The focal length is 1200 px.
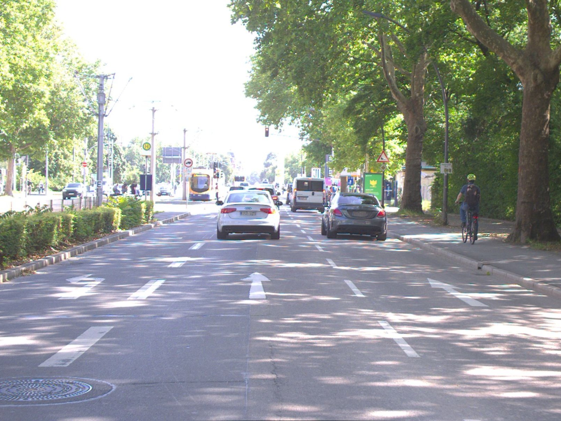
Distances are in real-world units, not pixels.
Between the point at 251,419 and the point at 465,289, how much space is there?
428 inches

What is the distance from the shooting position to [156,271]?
2056 cm

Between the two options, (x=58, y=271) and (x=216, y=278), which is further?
(x=58, y=271)

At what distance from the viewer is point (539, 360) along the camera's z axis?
10.9 m

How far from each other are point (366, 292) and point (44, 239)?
9614mm

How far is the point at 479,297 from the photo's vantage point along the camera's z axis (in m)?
16.9

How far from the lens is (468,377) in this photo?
9.68 m

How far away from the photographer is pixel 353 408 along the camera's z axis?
26.9 feet

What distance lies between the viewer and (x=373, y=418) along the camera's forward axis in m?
7.88

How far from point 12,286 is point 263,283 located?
3761 millimetres

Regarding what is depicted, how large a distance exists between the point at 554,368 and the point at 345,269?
11.2 m

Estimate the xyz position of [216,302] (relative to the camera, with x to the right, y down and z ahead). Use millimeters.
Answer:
(-811, 1151, 15135)

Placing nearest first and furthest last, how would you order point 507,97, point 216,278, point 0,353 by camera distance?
point 0,353 < point 216,278 < point 507,97

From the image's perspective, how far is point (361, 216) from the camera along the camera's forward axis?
35.5 metres

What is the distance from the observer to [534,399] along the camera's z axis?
28.9ft

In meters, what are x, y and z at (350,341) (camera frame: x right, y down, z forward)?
(0.68, 1.27, 11.69)

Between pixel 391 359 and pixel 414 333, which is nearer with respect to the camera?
pixel 391 359

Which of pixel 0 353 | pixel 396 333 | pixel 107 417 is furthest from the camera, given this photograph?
pixel 396 333

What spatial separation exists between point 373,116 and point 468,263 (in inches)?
1806

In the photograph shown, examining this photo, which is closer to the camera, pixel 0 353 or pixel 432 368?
pixel 432 368

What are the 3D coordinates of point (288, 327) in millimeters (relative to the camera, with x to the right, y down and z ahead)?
(85, 1226, 12692)

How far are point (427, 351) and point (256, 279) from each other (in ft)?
25.5

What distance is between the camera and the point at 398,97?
2807 inches
